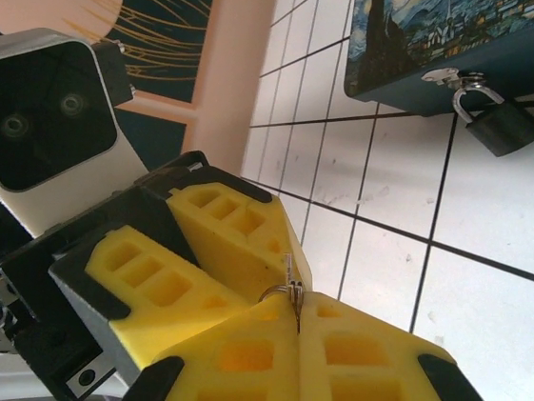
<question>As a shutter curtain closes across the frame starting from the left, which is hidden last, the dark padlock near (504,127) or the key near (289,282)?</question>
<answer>the dark padlock</answer>
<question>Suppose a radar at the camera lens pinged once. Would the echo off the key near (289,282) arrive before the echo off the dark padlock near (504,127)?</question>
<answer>yes</answer>
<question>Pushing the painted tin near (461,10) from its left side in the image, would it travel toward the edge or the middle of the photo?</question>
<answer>the edge</answer>
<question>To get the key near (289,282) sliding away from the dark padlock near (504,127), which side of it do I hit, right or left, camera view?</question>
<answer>right</answer>
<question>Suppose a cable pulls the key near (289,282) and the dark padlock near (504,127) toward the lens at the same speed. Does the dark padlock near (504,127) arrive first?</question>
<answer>no</answer>
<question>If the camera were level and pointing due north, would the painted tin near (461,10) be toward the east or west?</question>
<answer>east</answer>
